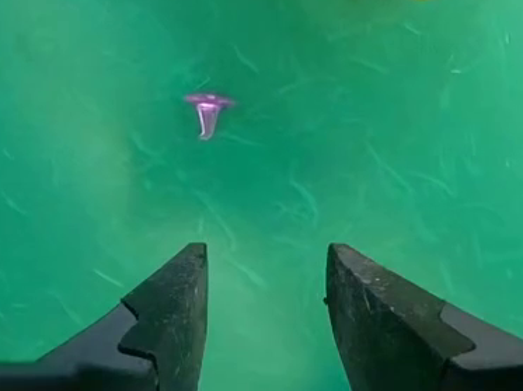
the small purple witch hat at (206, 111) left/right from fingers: Left 2.5 centimeters.
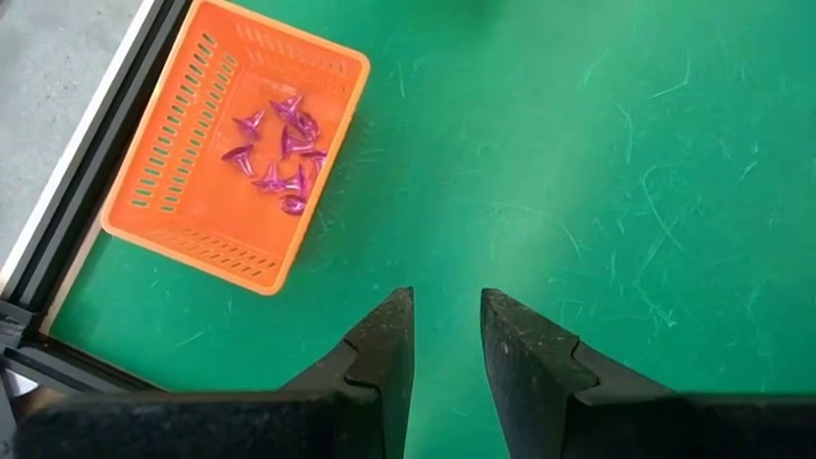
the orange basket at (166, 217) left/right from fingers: Left 17.7 centimeters.
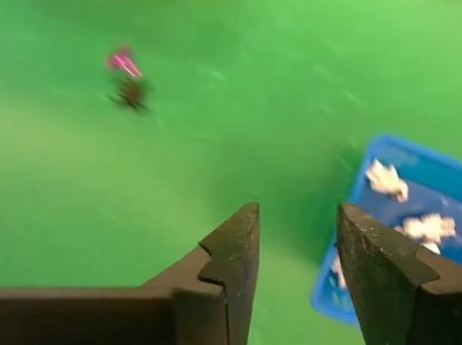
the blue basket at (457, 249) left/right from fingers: Right 12.4 centimeters.
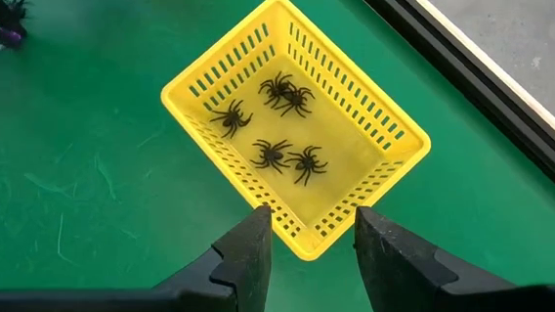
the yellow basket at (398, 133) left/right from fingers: Right 6.4 centimeters.
